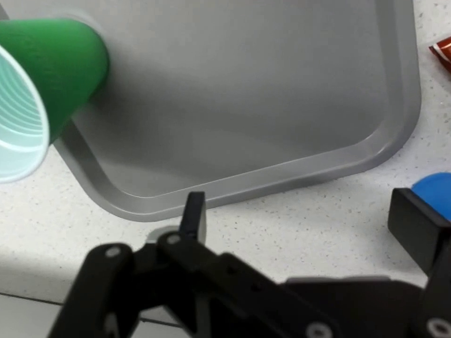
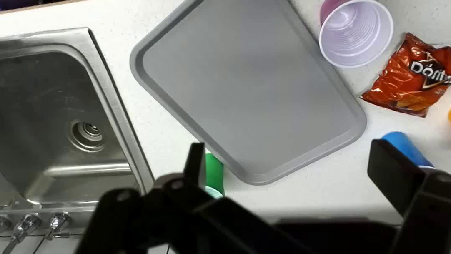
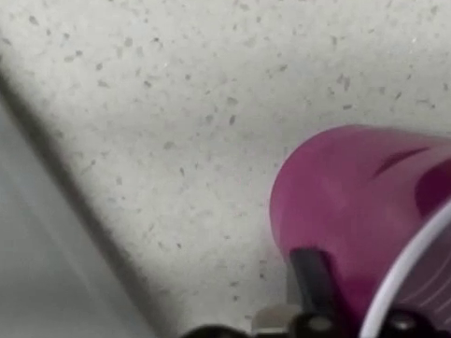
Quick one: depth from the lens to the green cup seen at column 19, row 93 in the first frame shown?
The z-distance from the camera to the green cup seen at column 19, row 93 in the first frame shown is 25.2 centimeters.

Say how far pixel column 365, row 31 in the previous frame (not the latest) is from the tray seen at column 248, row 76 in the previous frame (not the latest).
The 3D distance between pixel column 365, row 31 in the previous frame (not the latest) and the tray seen at column 248, row 76 in the previous frame (not the latest) comes to 21.0 centimeters.

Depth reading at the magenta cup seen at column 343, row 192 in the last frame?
The magenta cup seen at column 343, row 192 in the last frame appears at a camera distance of 18.0 centimeters.

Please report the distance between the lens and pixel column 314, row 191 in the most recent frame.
Pixel column 314, row 191 in the most recent frame lies at roughly 20.3 centimeters from the camera.

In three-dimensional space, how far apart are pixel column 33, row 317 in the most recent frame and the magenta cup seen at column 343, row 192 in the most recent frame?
The distance of pixel column 33, row 317 in the most recent frame from the magenta cup seen at column 343, row 192 in the most recent frame is about 13.3 centimeters.

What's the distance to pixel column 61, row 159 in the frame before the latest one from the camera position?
Looking through the camera, pixel column 61, row 159 in the frame before the latest one is about 92.0 centimeters away.

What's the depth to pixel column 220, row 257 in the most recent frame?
The depth of pixel column 220, row 257 in the most recent frame is 25.9 centimeters.

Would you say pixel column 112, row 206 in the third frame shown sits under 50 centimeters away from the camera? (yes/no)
yes

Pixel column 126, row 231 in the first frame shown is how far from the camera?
Pixel column 126, row 231 in the first frame shown is at a depth of 38.1 centimeters.

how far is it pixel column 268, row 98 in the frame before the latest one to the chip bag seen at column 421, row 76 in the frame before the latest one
Measured in 3D, the distance from pixel column 268, row 98 in the frame before the latest one to the chip bag seen at column 421, row 76 in the frame before the latest one is 25.7 centimeters.

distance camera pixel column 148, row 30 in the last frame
The camera depth at pixel column 148, row 30 in the last frame is 23.1 centimeters.

